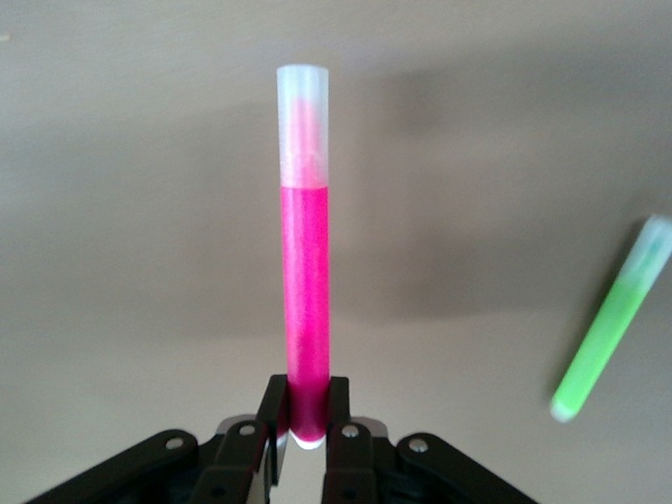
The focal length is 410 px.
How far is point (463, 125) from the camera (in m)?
0.187
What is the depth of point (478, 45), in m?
0.172
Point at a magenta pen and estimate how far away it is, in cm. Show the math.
Pixel: (302, 285)
Edge pixels: (302, 65), (306, 447)
Apparent size = sqrt((306 - 302)^2 + (447 - 65)^2) = 382 px
Physical size: about 12.8 cm
Distance = focal length * physical size / apparent size = 410 * 12.8 / 382 = 13.7 cm
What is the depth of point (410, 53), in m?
0.175
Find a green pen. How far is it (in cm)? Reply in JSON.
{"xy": [610, 318], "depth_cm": 21.7}
